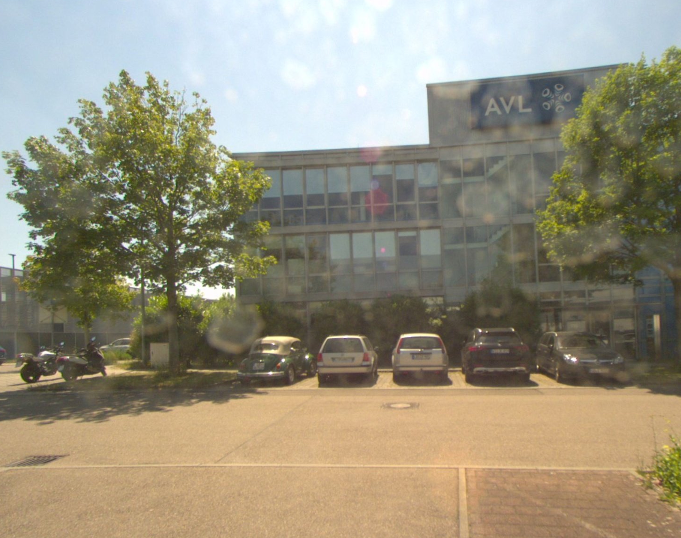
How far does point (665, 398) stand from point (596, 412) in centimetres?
283

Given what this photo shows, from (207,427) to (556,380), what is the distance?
938 centimetres

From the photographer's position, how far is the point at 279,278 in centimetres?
2350

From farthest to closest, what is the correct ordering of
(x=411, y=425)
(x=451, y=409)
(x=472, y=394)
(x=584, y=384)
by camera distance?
(x=584, y=384), (x=472, y=394), (x=451, y=409), (x=411, y=425)

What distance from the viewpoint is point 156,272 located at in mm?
15437

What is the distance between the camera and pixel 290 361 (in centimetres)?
1329

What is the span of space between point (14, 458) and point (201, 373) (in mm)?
10821

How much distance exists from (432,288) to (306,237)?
7171 millimetres

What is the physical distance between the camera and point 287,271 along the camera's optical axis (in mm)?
23499

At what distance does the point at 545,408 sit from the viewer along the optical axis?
334 inches

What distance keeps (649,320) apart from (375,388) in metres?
13.0

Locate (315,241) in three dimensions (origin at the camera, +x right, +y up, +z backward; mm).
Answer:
(-1190, 1479, -24910)

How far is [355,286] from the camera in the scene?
22.9m

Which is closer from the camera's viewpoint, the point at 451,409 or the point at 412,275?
the point at 451,409

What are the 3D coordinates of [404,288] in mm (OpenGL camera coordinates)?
(3530, -1024, -22426)

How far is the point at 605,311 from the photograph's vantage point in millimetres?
19858

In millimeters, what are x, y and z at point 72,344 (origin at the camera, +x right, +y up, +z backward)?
(-21034, -6301, -36854)

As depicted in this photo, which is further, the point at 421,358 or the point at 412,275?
the point at 412,275

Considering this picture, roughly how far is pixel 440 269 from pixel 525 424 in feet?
50.8

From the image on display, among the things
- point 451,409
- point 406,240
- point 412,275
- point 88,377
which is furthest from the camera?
point 406,240

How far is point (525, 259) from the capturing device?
1013 inches

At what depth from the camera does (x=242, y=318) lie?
19.7m

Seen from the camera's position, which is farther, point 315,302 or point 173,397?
point 315,302
